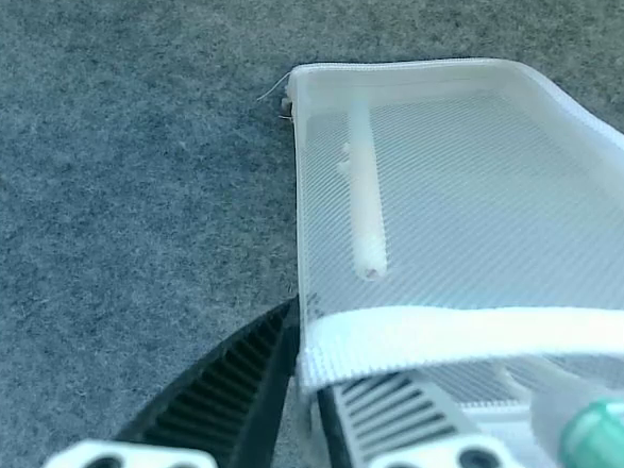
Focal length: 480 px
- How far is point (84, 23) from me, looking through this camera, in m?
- approx. 0.291 meters
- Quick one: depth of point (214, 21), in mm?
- approx. 292 millimeters
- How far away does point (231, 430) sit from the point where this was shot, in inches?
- approx. 3.3 inches
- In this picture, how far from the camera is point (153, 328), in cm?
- approx. 24.7 centimeters
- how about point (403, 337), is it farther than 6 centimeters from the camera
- yep
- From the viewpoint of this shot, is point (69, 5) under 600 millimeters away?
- yep
